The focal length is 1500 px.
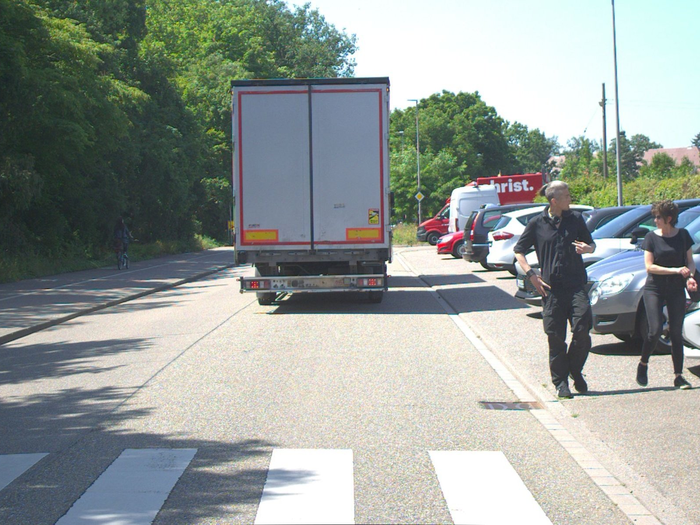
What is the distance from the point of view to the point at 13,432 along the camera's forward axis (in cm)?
1131

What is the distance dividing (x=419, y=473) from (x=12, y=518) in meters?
2.62

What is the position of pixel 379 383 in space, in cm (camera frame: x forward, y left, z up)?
(1428, -28, -114)

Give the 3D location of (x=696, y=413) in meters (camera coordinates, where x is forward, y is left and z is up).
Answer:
(11.53, -2.66, -1.15)

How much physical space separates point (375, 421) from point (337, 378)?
9.95ft

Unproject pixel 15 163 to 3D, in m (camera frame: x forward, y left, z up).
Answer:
(43.80, 9.79, 2.87)

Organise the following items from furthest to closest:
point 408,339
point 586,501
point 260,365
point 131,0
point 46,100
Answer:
point 131,0
point 46,100
point 408,339
point 260,365
point 586,501

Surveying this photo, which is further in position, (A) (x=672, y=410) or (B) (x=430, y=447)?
(A) (x=672, y=410)

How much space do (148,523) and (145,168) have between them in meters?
62.0

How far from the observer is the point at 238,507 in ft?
26.5

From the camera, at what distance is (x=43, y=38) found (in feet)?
160

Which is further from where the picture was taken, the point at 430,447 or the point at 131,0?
the point at 131,0

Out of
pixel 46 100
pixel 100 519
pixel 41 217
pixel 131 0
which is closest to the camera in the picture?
pixel 100 519

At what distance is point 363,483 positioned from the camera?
29.0 ft

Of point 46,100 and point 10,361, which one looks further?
point 46,100

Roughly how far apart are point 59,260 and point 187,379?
3317 centimetres

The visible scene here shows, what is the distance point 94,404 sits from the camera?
12.8 m

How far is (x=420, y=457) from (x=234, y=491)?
1748 mm

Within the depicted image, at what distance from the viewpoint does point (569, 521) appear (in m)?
7.84

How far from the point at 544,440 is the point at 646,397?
7.64 feet

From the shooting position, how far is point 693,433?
34.9 feet

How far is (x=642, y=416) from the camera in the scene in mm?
11565

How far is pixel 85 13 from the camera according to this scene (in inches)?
2271
